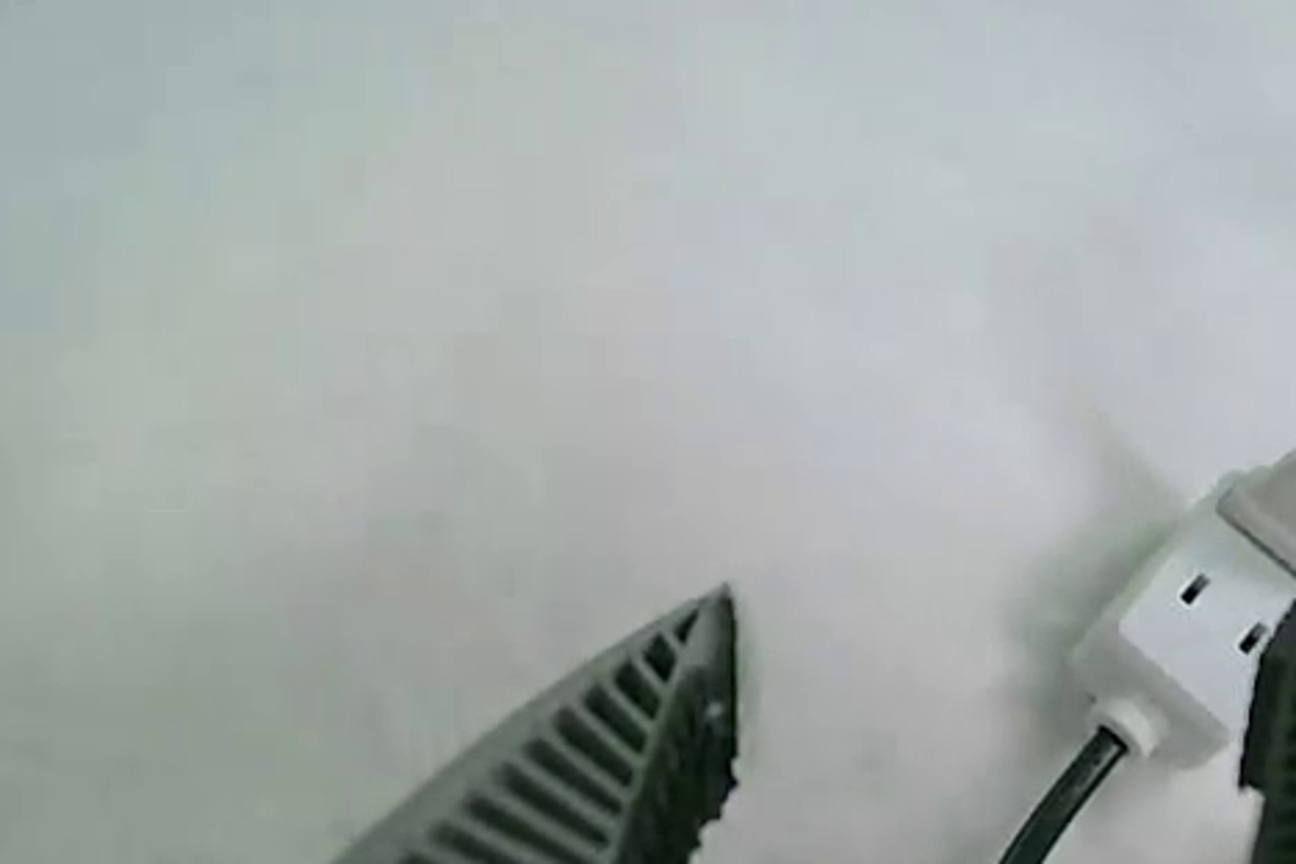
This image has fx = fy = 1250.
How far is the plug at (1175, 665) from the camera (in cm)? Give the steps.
Real size ≈ 3.7 cm
Edges: (1117, 731), (1272, 558)
Size in pixels = √((1272 − 1117)² + (731 − 558)²) = 232 px
Distance = focal length × real size / size in pixels = 1250 × 3.7 / 232 = 19.9 cm
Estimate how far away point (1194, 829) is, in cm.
19.6
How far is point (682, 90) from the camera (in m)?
0.247
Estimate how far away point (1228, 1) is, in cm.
28.8
